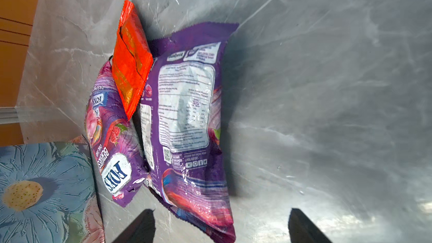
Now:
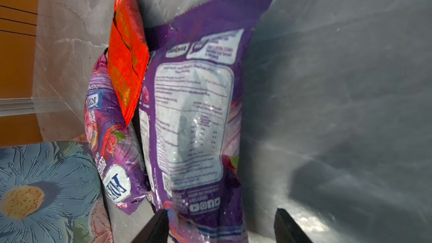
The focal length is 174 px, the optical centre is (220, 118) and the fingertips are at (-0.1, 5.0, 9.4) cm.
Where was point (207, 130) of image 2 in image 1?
[197, 109]
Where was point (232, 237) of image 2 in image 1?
[216, 188]
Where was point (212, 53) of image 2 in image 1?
[201, 56]
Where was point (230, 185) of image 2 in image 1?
[214, 153]
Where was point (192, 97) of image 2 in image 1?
[187, 86]
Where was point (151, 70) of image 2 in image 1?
[154, 71]
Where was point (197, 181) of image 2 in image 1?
[191, 146]
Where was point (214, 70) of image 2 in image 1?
[202, 68]
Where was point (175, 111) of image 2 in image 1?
[176, 96]
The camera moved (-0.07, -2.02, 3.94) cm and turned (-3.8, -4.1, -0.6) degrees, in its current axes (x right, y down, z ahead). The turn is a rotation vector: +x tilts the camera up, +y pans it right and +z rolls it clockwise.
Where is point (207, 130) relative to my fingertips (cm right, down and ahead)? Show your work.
Match in image 1: (197, 109)
Lens distortion: small
With the camera's turn undone = (197, 109) rotated by (3.8, 4.1, 0.6) degrees = (210, 97)
Parallax in y = 97 - 130 = -33 px
Pixels from centre = 97 - 118 = -21 px
Depth = (focal length × move down - pixels from centre × move ahead) / parallax = (174 × (-2.02) - (-21) × 3.94) / (-33) = (-351.48 - (-82.74)) / (-33) = -268.74 / (-33) = 8.1 cm
Right of the camera = (x - centre x) × depth / focal length = (207 - 220) × 8.1 / 174 = -0.6 cm
Down from the camera = (y - centre y) × depth / focal length = (130 - 118) × 8.1 / 174 = 0.6 cm
From the fingertips = (right, down, depth) - fingertips = (-0.6, 0.6, 8.1) - (-0.1, 5.0, 9.4) = (-0.5, -4.4, -1.3) cm
If I closed now, would that point be between the fingertips? no
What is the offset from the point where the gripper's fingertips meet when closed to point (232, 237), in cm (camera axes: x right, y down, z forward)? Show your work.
Match in image 1: (216, 188)
Lens distortion: small
With the camera's turn undone = (216, 188) rotated by (3.8, 4.1, 0.6) degrees = (228, 175)
Parallax in y = 175 - 237 = -62 px
Pixels from centre = 175 - 118 = 57 px
Depth = (focal length × move down - pixels from centre × move ahead) / parallax = (174 × (-2.02) - 57 × 3.94) / (-62) = (-351.48 - 224.58) / (-62) = -576.06 / (-62) = 9.3 cm
Right of the camera ≈ 0.7 cm
Down from the camera ≈ 5.9 cm
From the fingertips = (right, down, depth) - fingertips = (0.7, 5.9, 9.3) - (-0.1, 5.0, 9.4) = (0.8, 0.9, -0.1) cm
If I closed now, would that point be between the fingertips? yes
